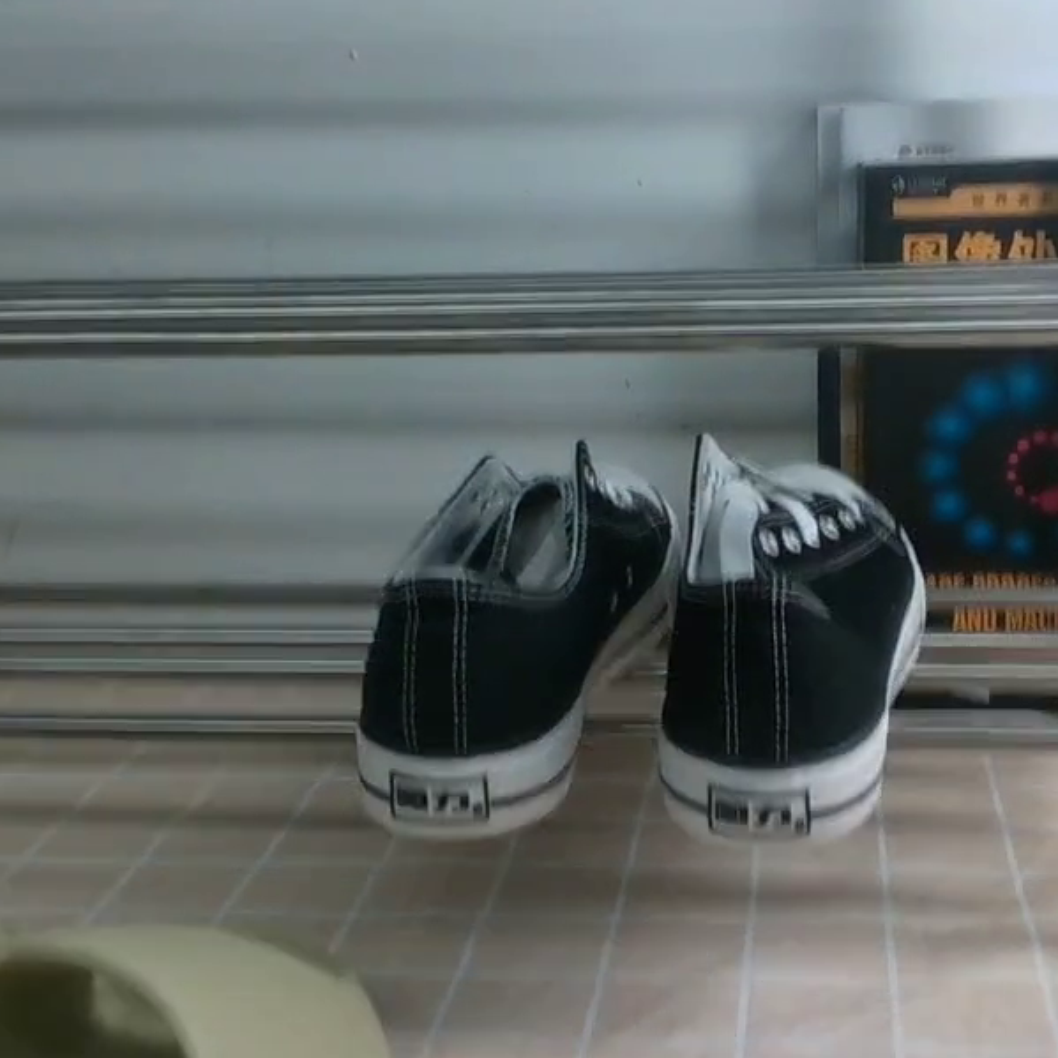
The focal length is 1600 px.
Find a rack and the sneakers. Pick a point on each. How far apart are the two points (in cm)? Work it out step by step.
Rack: pixel (287, 317), depth ~ 63.5 cm
Sneakers: pixel (498, 652), depth ~ 47.8 cm
Difference in the image plane ~ 15.3 cm
Depth difference = 63.5 - 47.8 = 15.7 cm
Total distance = sqrt(difference in the image plane**2 + depth difference**2) = sqrt(15.3**2 + 15.7**2) = 21.9 cm
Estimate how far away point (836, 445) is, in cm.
73.8
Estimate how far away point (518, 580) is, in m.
0.549
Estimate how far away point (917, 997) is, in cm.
51.8
